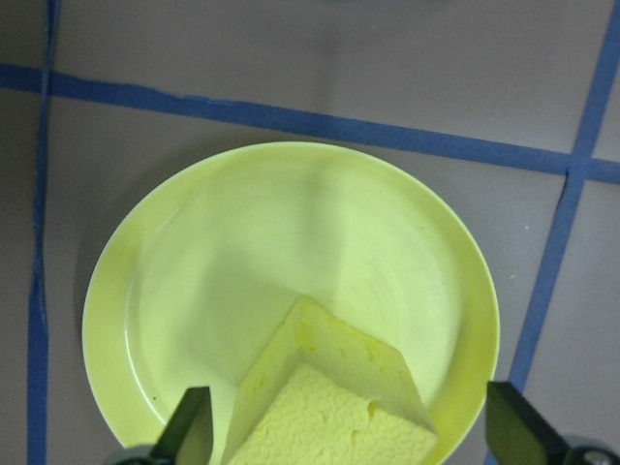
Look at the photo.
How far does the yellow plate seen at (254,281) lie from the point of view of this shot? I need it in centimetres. 21.9 centimetres.
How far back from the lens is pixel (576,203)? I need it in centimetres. 22.1 centimetres.
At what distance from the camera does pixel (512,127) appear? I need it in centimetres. 21.2 centimetres.
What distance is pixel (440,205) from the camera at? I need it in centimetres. 20.4 centimetres.
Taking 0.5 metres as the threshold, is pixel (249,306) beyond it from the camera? No.
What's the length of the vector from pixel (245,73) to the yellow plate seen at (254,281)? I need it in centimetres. 9.7 centimetres.
